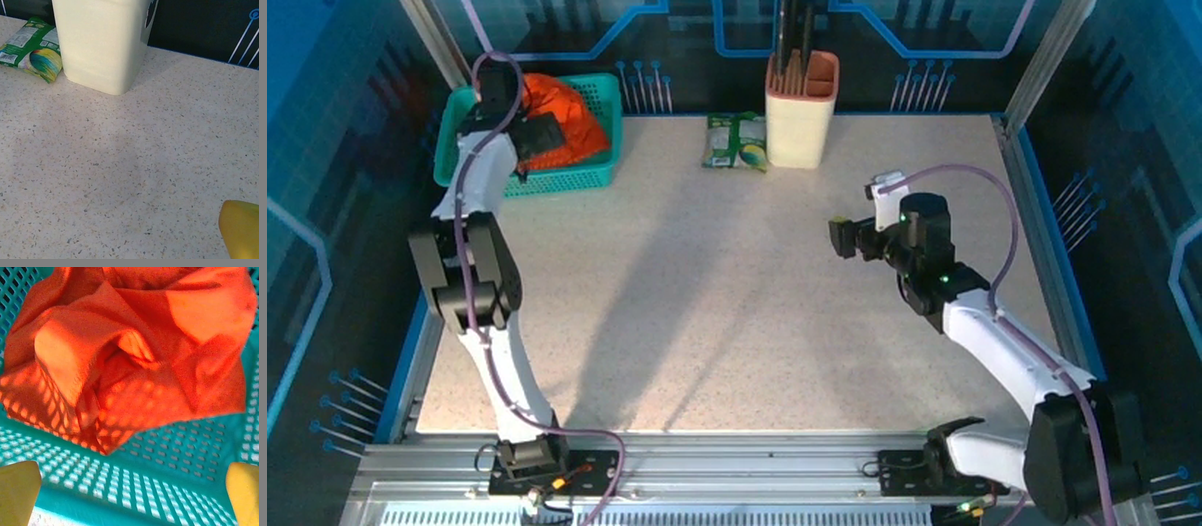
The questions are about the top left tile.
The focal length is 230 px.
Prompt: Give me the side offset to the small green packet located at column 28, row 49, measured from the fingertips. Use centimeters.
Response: Roughly 12.9 centimeters left.

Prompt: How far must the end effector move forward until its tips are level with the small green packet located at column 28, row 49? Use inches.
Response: 14.0 inches along the approach axis.

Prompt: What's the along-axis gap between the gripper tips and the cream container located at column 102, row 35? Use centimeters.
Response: Looks like 25.1 centimeters.

